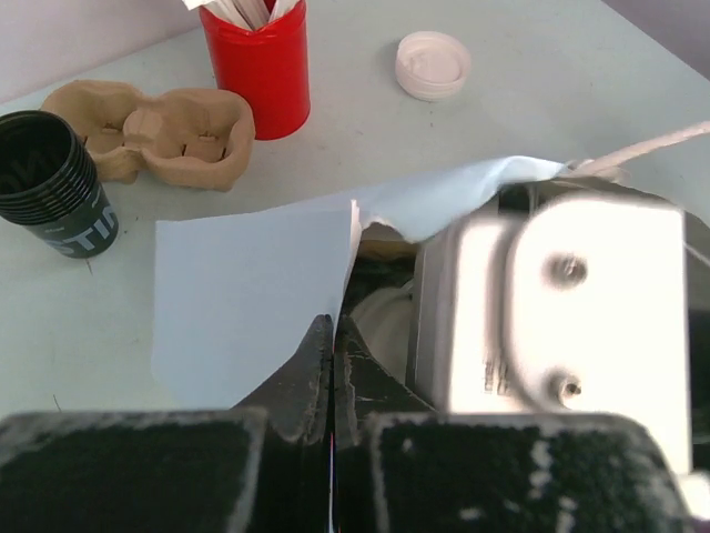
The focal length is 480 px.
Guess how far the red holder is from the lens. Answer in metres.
0.460 m
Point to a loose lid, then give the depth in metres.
x=433, y=63, 0.595 m
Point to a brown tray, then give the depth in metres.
x=168, y=127, 0.486 m
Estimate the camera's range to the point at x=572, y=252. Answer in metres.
0.087 m
